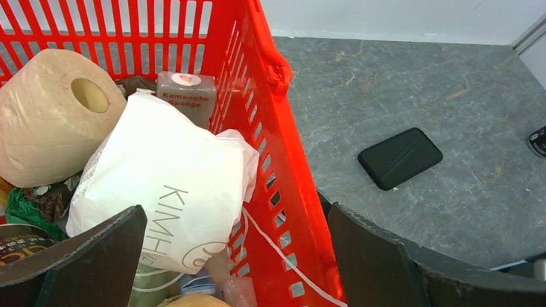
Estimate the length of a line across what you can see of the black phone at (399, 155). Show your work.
Actual size ≈ 7.5 cm
Edge pixels: (390, 138), (411, 177)
Apparent size = √((411 − 390)² + (177 − 138)²) = 44 px
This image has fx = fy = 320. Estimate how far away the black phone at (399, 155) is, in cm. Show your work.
Depth = focal length × actual size / apparent size = 320 × 7.5 / 44 = 54.5 cm
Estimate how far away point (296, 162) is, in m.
0.217
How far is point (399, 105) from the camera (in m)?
0.610
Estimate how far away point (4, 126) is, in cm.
28.5
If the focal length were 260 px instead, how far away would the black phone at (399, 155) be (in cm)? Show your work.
Depth = focal length × actual size / apparent size = 260 × 7.5 / 44 = 44.3 cm
